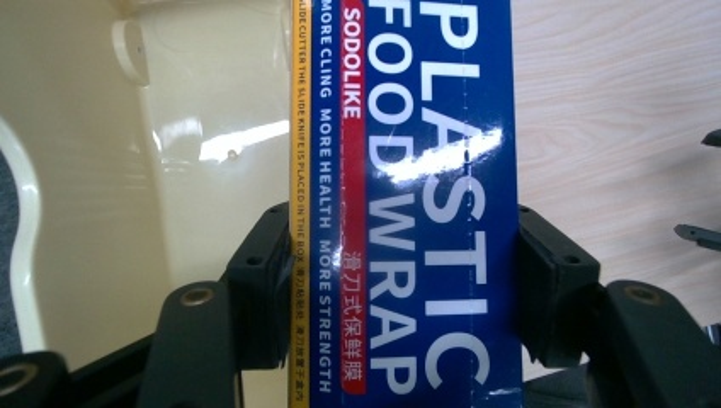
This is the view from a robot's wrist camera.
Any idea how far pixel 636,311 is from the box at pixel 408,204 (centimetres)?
4.7 cm.
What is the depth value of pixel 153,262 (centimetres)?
30.3 cm.
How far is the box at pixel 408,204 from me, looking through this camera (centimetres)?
8.6 cm.
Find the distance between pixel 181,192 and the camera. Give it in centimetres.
33.3 cm.
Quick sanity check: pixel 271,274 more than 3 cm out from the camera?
Yes.
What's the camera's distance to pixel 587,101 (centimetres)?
39.6 cm.
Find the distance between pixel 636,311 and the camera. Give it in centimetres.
6.2 cm.
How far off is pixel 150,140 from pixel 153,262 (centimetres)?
10.9 cm.
